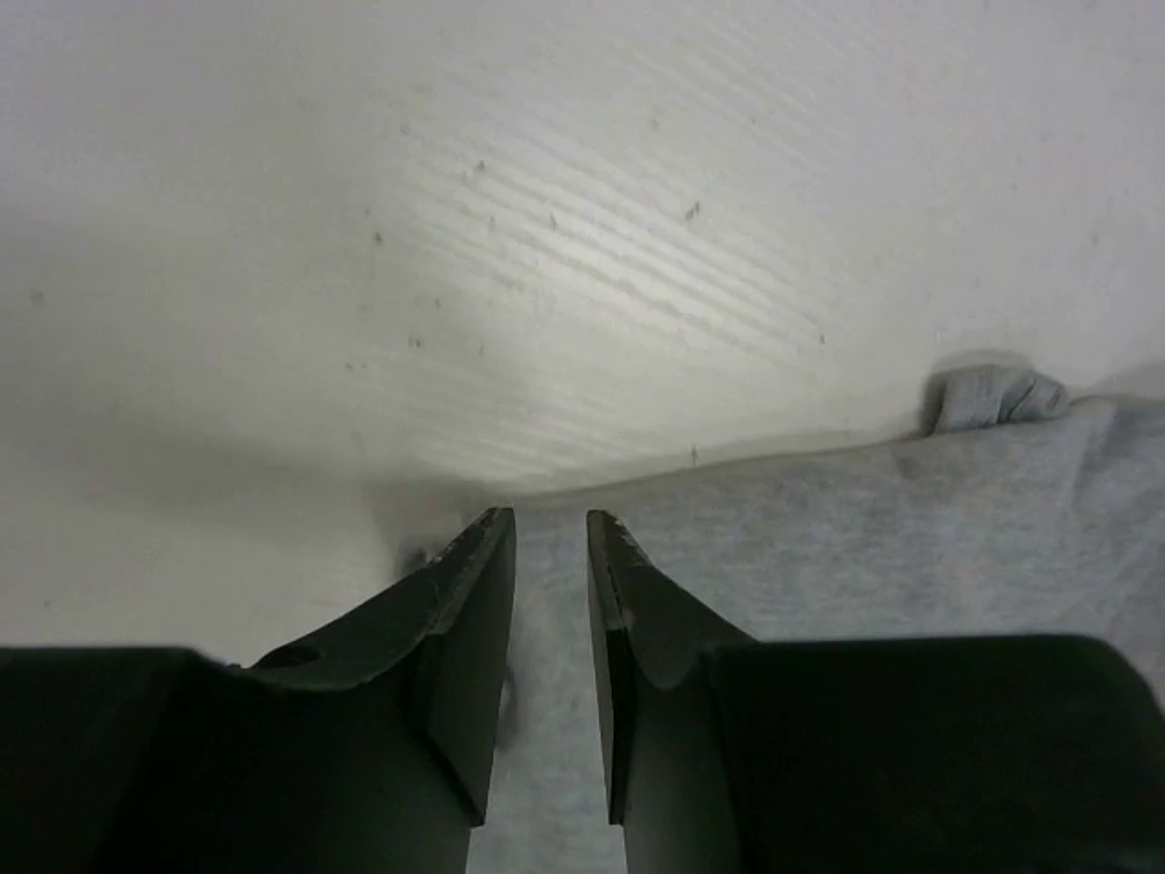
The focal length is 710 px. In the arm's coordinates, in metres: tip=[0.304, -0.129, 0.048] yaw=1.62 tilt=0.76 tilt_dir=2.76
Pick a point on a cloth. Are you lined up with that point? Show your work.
Cloth: at (1022, 523)
Spot straight below the gripper: (500, 486)
Gap right in the image ~ 0.176 m
Gap up in the image ~ -0.027 m
Image right, in the arm's axes = (cos(yaw), sin(yaw)) = (cos(1.62), sin(1.62)) = (-0.049, 0.999)
Image up, in the arm's axes = (-sin(yaw), cos(yaw)) = (-0.999, -0.049)
Move = gap right * image right + gap up * image up = 0.176 * (-0.049, 0.999) + (-0.027) * (-0.999, -0.049) = (0.018, 0.177) m
Target = tip + move = (0.304, -0.129) + (0.018, 0.177) = (0.322, 0.048) m
Distance to move = sqrt(0.018**2 + 0.177**2) = 0.178 m
Lined up (within 0.02 m)? 0.178 >= 0.02, so no
